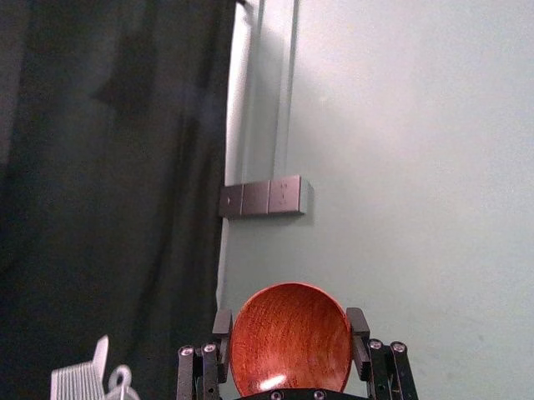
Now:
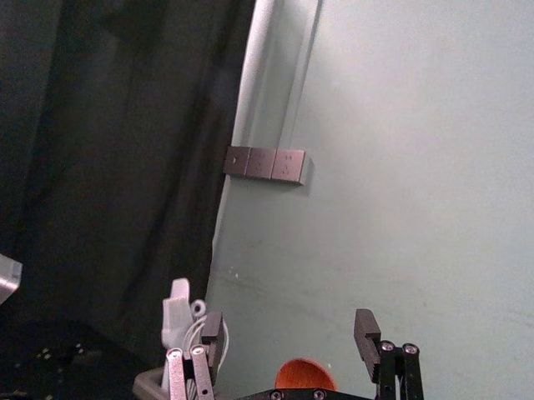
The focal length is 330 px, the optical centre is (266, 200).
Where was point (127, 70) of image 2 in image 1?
[100, 122]
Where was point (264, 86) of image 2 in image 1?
[251, 118]
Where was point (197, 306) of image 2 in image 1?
[120, 376]
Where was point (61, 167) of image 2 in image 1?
[33, 231]
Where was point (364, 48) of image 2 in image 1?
[346, 57]
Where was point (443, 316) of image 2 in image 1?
[511, 352]
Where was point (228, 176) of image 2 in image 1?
[225, 219]
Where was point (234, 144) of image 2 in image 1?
[227, 184]
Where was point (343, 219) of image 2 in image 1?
[356, 245]
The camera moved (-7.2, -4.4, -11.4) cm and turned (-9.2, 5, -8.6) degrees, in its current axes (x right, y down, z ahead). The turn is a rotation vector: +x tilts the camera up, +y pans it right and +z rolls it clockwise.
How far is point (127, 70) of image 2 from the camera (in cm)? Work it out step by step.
Match in image 1: (100, 122)
Lens distortion: small
With the camera's turn undone = (100, 122) rotated by (9.2, -5, 8.6) degrees = (70, 28)
Disparity in x = 70 - 127 = -57 px
Pixels from centre = 70 - 266 = -196 px
Depth = (focal length · move right - pixels from centre · move ahead) / disparity = (330 · (-7.2) - (-196) · (-11.4)) / (-57) = (-2376 - 2234.4) / (-57) = -4610.4 / (-57) = 80.9 cm
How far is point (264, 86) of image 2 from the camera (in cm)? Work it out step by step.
Match in image 1: (251, 118)
Lens distortion: small
With the camera's turn undone = (251, 118) rotated by (9.2, -5, 8.6) degrees = (238, 55)
Disparity in y = 55 - 86 = -31 px
Pixels from centre = 55 - 200 = -145 px
Depth = (focal length · move down - pixels from centre · move ahead) / disparity = (330 · (-4.4) - (-145) · (-11.4)) / (-31) = (-1452 - 1653) / (-31) = -3105 / (-31) = 100.2 cm
